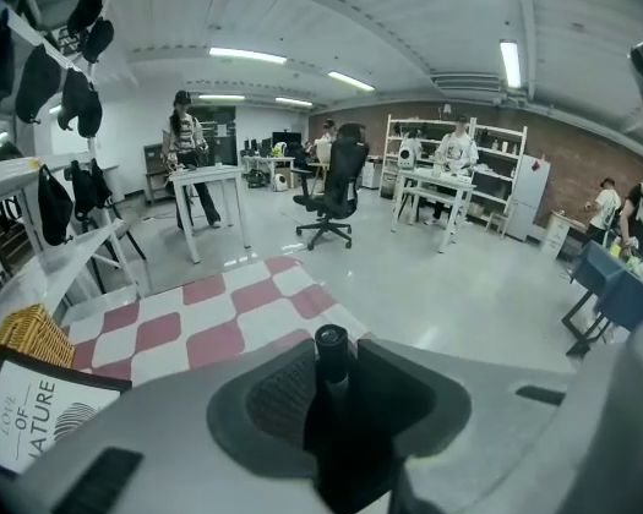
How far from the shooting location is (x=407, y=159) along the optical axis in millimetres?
2982

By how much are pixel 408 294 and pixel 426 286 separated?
0.707 feet

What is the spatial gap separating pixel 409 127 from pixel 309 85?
114.67 inches

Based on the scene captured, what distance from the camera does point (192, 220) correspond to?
92.94 inches

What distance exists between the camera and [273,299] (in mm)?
318

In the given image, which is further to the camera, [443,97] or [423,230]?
[443,97]

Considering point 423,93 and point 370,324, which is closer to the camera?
point 370,324

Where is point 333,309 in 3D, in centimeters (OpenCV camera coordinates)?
(2.0, 8.8, 30.6)

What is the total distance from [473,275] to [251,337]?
2005mm

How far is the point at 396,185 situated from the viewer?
3908 millimetres

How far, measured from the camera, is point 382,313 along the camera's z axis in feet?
3.690

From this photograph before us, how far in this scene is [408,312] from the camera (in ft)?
3.688

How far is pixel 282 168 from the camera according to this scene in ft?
13.484

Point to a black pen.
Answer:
[330,343]

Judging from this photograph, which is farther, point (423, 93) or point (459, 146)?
point (423, 93)

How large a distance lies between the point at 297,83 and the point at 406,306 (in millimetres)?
5759

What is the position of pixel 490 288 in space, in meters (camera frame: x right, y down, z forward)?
(1.542, 0.302, 1.308)

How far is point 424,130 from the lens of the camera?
3.140 metres
